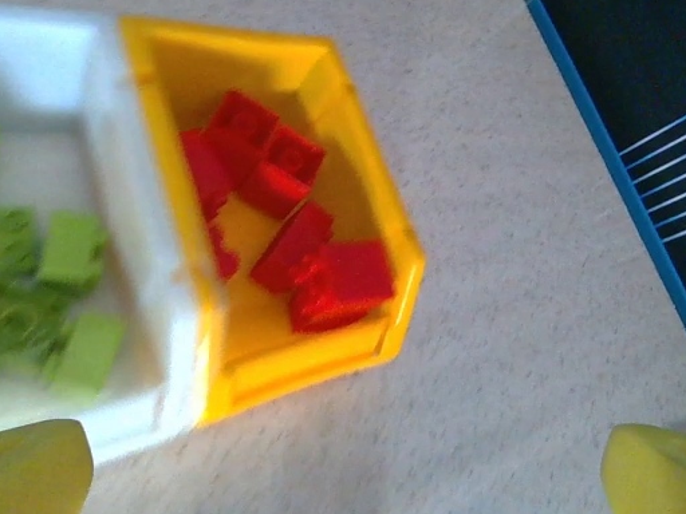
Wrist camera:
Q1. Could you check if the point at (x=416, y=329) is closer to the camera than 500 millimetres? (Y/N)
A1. Y.

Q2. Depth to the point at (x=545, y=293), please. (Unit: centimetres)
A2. 43.2 centimetres.

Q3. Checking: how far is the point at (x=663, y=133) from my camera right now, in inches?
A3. 22.2 inches.

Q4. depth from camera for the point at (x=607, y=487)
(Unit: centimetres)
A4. 9.3 centimetres.

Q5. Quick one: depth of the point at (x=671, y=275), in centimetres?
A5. 56.4 centimetres.

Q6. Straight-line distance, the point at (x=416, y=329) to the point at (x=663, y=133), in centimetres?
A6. 41.2 centimetres.

